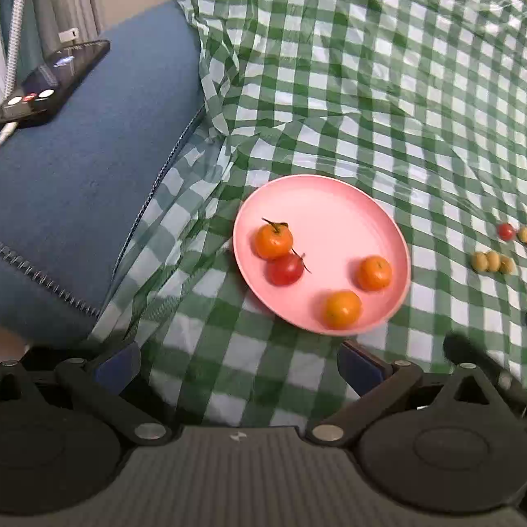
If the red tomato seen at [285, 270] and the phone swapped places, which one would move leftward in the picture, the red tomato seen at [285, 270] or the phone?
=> The red tomato
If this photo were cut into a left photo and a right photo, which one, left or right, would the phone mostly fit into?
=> Left
